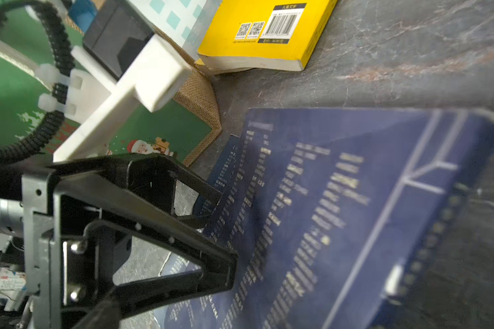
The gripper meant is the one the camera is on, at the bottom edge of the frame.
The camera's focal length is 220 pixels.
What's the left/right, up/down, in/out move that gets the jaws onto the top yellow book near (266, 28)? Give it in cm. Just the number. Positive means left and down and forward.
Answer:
[-4.7, -12.0, 20.4]
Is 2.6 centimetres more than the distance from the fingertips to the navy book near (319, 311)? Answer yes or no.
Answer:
No.
